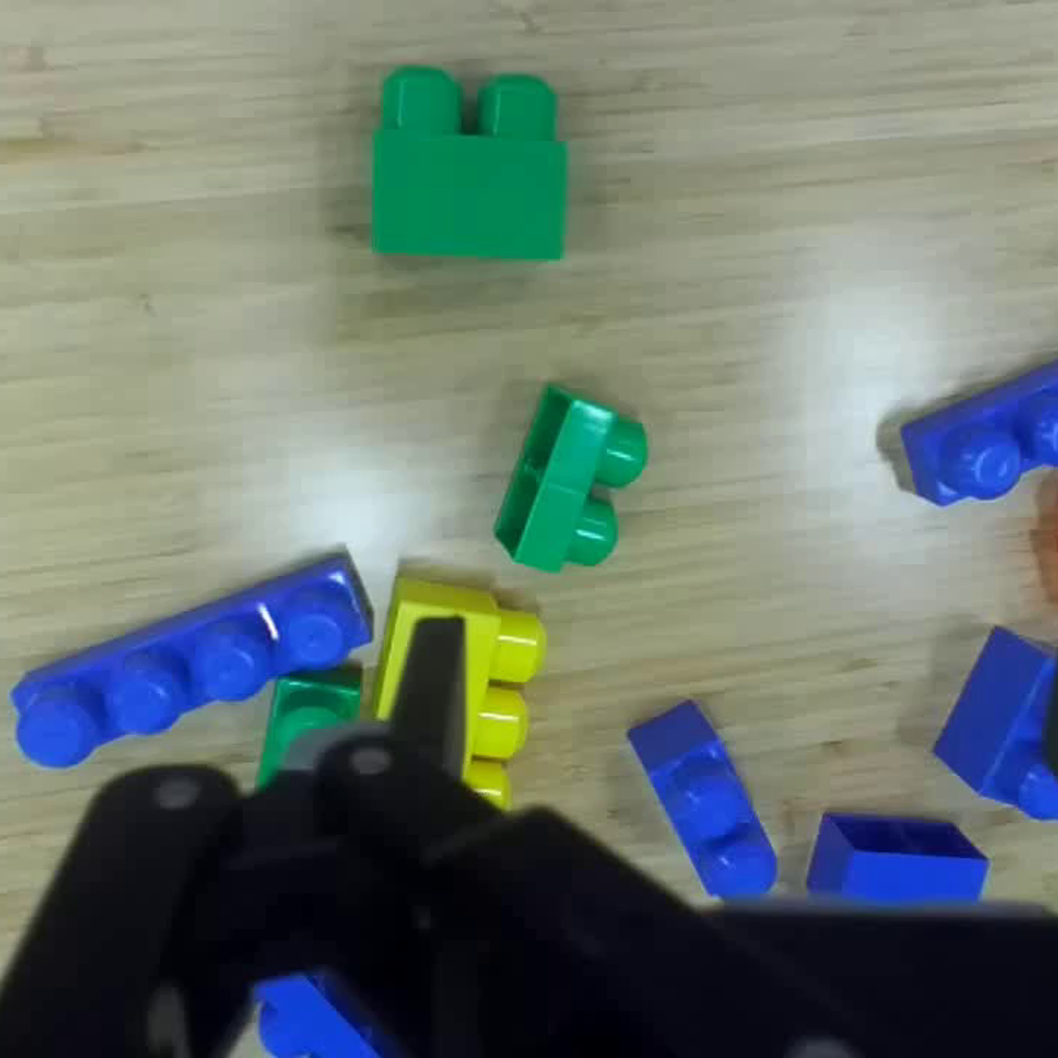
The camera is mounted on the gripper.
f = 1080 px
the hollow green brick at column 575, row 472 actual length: 6 centimetres
